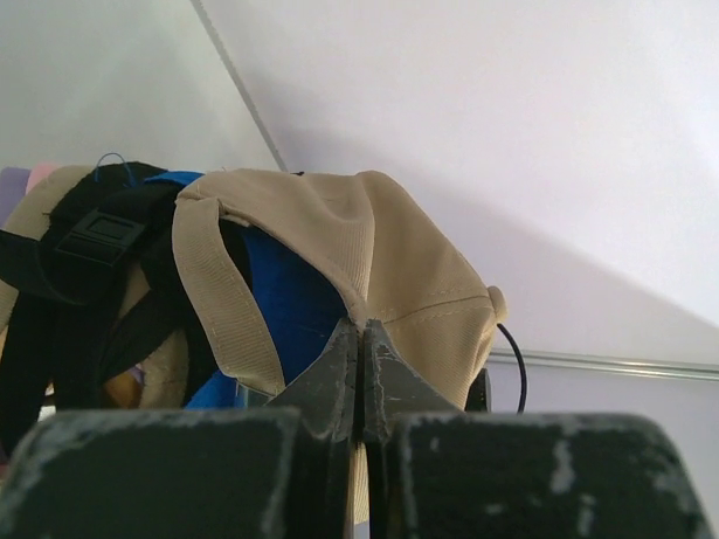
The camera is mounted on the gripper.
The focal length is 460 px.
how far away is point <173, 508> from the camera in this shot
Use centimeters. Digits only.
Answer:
3.0
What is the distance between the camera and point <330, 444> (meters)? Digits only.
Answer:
0.043
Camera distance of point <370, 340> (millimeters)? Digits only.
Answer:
120
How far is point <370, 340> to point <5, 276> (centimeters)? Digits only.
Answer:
11.3
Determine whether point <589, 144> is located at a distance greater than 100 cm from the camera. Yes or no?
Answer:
No
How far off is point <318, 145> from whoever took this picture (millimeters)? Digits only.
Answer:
670
